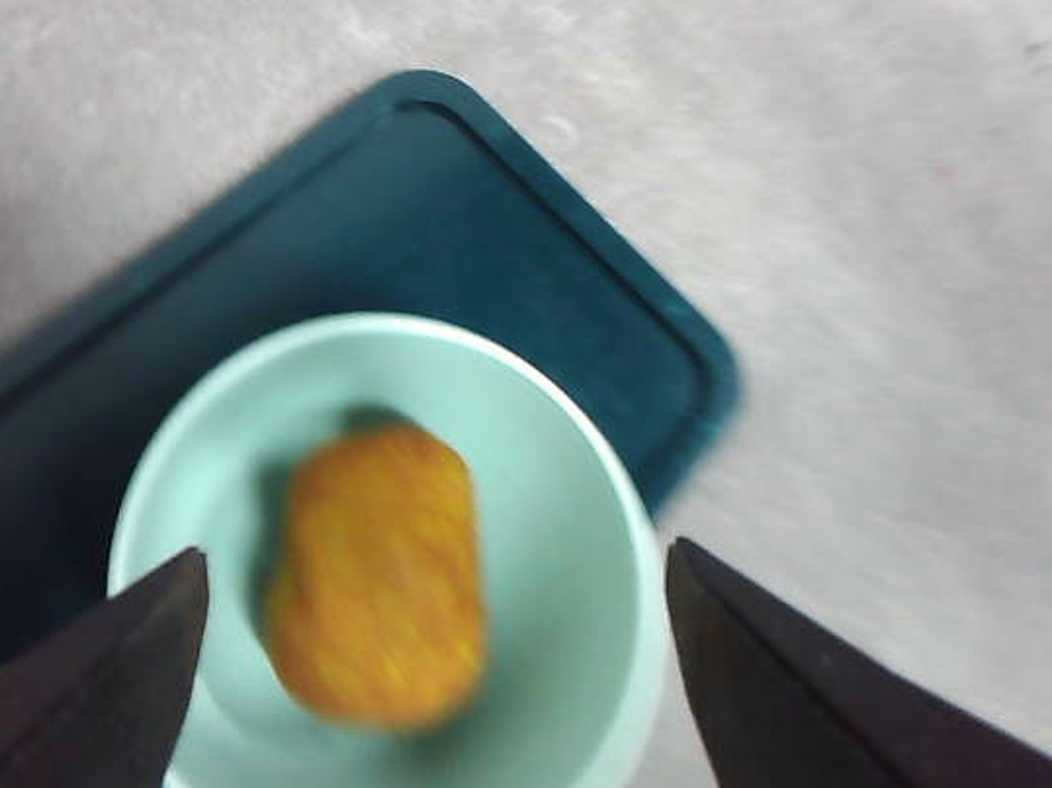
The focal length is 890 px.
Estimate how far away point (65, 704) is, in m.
0.084
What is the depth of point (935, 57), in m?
0.385
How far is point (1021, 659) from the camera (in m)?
0.295
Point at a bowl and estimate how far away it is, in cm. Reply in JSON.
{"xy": [546, 745], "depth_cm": 20.6}
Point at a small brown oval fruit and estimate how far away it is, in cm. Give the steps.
Location: (376, 622)
Edge pixels: (367, 432), (379, 725)
Size in the image = √((379 − 367)² + (725 − 432)²) = 293 px
True size ≈ 6.9 cm
Depth = focal length × true size ÷ size in the image = 890 × 6.9 ÷ 293 = 21.0 cm
